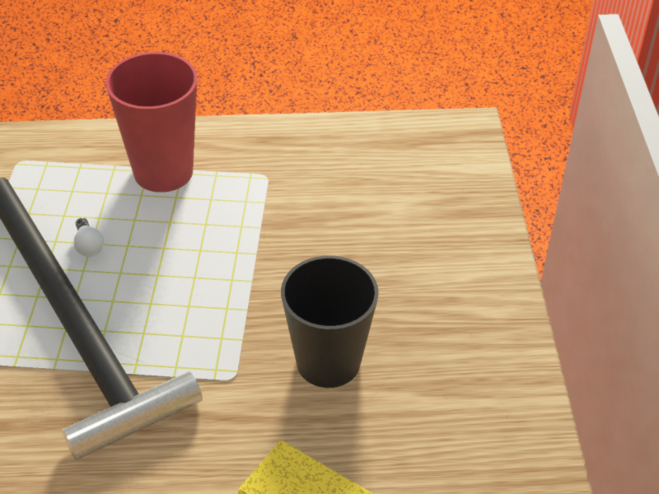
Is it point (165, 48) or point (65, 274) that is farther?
point (165, 48)

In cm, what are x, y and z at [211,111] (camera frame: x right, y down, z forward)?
(-26.8, -30.7, 259.0)

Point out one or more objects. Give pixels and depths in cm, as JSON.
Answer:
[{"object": "hammer", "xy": [91, 347], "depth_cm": 94.4}]

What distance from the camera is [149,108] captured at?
3.335 ft

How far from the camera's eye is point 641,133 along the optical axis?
1021mm

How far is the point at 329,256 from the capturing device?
3.049ft

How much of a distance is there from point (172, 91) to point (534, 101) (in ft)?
5.454

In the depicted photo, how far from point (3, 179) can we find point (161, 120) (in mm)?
174

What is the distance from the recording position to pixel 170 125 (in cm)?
103.9

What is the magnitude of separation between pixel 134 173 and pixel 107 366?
0.795ft

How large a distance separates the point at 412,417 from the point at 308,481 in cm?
11.9

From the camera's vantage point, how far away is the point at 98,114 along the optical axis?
2.578 meters

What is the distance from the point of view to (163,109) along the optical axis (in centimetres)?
102.0

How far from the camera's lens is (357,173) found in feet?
3.714

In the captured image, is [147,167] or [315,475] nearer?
[315,475]

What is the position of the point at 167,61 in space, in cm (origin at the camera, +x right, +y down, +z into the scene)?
(-15.2, -17.5, 107.5)

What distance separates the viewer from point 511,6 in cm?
288.6

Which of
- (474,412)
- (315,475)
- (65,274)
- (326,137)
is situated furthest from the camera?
(326,137)
